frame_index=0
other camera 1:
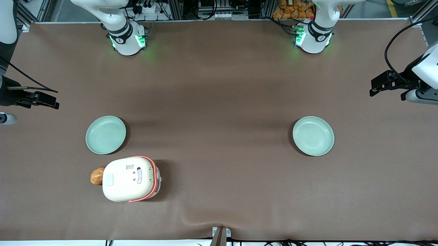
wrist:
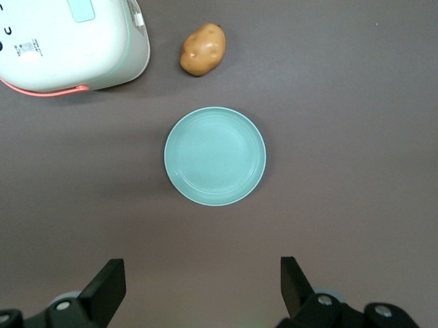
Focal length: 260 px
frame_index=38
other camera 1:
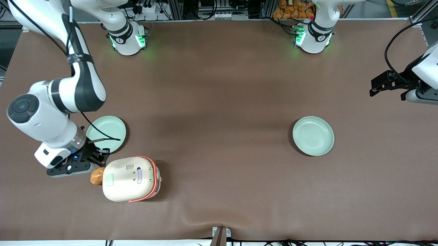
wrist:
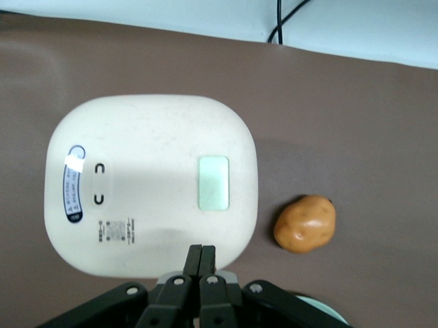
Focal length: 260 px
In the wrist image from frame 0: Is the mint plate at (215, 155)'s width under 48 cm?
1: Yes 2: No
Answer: 1
